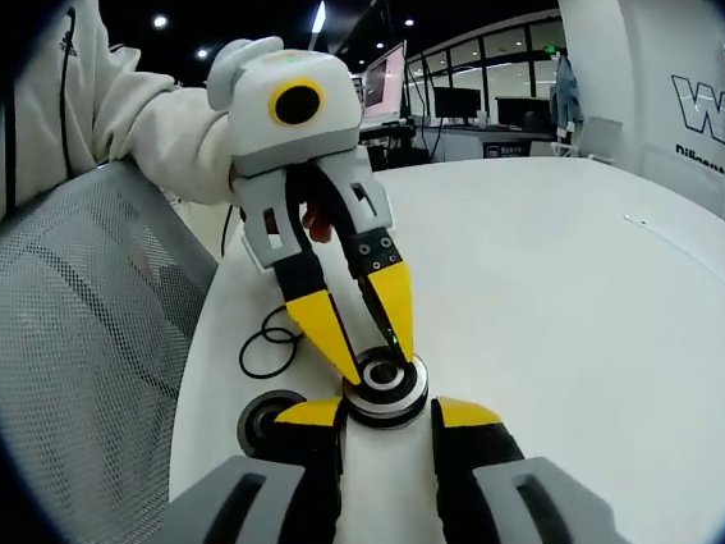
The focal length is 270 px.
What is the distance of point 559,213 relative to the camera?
0.299 m

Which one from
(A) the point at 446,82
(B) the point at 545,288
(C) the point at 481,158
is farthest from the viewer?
(A) the point at 446,82

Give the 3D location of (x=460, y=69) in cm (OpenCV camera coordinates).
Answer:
(154.3, -331.7, 330.3)

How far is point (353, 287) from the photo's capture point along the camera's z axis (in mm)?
223

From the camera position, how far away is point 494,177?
482 mm

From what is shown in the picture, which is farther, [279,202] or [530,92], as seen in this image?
[530,92]

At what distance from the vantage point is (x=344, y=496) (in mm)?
87

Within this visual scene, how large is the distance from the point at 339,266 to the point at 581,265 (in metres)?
0.234

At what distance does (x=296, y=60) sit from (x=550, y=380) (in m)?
0.214

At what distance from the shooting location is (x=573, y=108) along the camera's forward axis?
1354mm

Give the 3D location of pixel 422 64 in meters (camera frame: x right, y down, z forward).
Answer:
(1.003, -3.714, 3.720)

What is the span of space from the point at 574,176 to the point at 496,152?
1.599m

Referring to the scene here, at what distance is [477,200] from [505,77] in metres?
3.893

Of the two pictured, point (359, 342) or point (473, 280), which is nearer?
point (359, 342)

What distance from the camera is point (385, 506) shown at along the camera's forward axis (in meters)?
0.081

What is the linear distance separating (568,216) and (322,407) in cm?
37.3

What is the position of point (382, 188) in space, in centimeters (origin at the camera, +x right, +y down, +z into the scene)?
(1.2, -4.8, 15.3)

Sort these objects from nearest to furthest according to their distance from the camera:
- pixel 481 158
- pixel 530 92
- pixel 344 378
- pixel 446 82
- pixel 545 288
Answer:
1. pixel 344 378
2. pixel 545 288
3. pixel 481 158
4. pixel 530 92
5. pixel 446 82

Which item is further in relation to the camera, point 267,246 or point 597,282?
point 597,282

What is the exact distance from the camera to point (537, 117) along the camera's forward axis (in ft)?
5.706

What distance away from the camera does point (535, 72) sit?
2.172 metres

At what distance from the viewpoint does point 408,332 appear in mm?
127
